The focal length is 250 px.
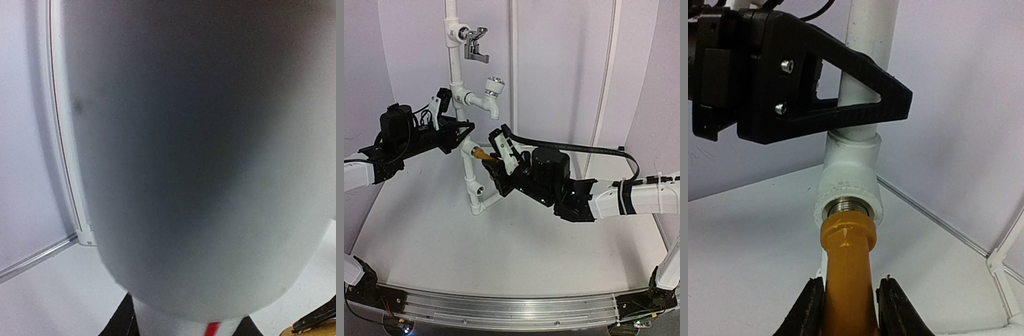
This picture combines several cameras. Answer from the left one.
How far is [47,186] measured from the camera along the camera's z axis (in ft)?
1.643

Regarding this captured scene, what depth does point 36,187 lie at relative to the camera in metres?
0.479

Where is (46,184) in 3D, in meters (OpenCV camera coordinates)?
(-0.265, 0.037, 0.497)

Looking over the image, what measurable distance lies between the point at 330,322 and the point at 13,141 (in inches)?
20.46

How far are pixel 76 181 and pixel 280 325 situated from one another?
521 millimetres

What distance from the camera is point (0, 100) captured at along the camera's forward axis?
36.4cm

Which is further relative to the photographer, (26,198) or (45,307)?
(26,198)

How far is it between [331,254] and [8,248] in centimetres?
78.6

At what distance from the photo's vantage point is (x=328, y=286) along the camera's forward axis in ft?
1.449

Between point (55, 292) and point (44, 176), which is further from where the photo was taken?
point (44, 176)

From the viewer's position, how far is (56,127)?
0.470 metres

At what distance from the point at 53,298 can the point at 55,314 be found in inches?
1.49

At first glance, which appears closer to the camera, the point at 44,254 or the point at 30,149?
the point at 30,149

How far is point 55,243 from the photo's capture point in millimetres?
546

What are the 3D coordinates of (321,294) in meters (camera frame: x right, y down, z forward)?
(0.331, 0.281, 0.425)

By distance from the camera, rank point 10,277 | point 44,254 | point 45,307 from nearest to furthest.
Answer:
1. point 45,307
2. point 10,277
3. point 44,254

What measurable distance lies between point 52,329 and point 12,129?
0.376 meters

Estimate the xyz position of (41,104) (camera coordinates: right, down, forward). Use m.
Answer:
(-0.246, -0.120, 0.429)

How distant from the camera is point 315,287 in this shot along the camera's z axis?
44.2 cm

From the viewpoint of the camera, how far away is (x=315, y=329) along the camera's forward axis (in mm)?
116

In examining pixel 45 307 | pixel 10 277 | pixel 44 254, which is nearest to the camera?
pixel 45 307

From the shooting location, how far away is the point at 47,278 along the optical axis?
45.6cm

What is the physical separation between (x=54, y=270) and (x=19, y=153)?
0.258 meters
